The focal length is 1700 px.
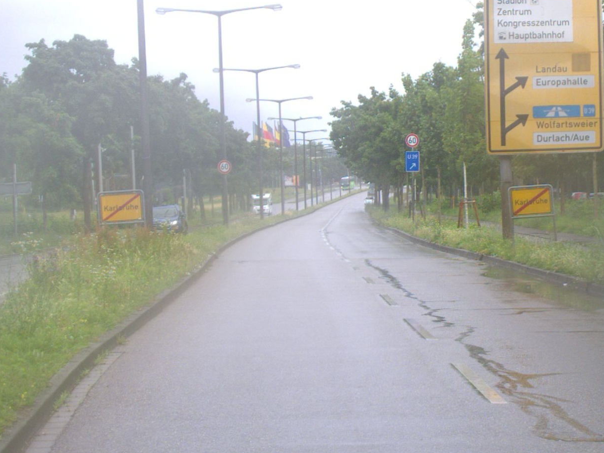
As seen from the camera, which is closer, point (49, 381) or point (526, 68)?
point (49, 381)

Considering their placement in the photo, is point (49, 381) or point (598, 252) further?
point (598, 252)

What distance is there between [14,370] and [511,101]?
3183 centimetres

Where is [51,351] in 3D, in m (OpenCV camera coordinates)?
(-2.12, 1.06, 14.48)

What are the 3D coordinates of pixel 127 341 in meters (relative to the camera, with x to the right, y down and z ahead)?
(-1.81, 1.18, 17.59)

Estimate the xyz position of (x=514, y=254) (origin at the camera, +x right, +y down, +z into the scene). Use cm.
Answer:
(486, 63, 3897)

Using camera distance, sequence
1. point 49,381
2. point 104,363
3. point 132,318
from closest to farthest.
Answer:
point 49,381, point 104,363, point 132,318

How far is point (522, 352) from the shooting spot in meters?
38.5

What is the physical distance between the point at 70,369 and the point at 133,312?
19.3ft

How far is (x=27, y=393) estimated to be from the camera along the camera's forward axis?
11.4m

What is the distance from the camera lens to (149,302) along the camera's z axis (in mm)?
21727

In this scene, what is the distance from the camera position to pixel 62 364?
1370 cm

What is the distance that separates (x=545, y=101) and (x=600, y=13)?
2649 mm

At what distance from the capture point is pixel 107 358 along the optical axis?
51.8 ft

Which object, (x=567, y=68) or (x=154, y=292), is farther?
(x=567, y=68)

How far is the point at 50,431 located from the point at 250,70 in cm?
2663

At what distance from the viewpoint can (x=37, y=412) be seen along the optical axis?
10959 millimetres

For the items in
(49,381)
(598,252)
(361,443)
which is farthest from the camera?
(598,252)

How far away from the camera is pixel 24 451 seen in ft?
32.4

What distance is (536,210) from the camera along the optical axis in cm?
3877

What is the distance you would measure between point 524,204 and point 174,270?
12089mm

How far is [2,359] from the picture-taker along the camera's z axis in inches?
539

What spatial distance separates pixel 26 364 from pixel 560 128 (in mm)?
31443
